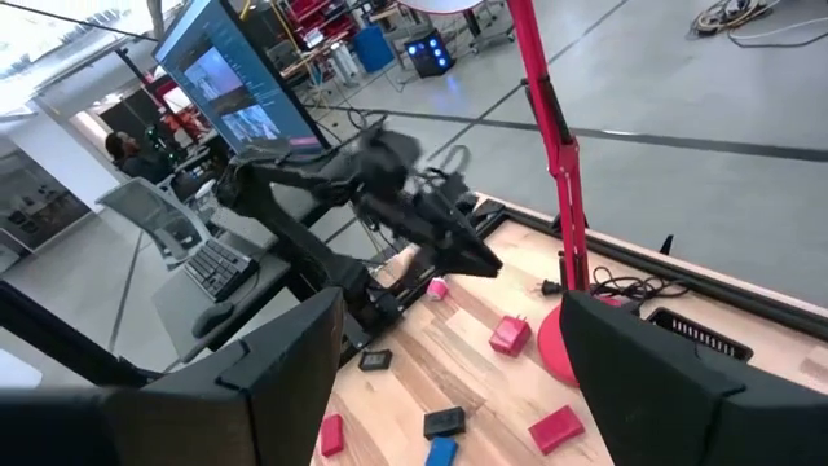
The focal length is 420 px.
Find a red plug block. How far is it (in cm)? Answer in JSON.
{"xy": [559, 427], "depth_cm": 53.6}
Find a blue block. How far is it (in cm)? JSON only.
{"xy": [444, 445], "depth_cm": 59.4}
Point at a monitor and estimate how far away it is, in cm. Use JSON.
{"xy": [223, 71], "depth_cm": 106.6}
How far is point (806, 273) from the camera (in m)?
1.399
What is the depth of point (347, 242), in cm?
294.4
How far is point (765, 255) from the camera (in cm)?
152.1
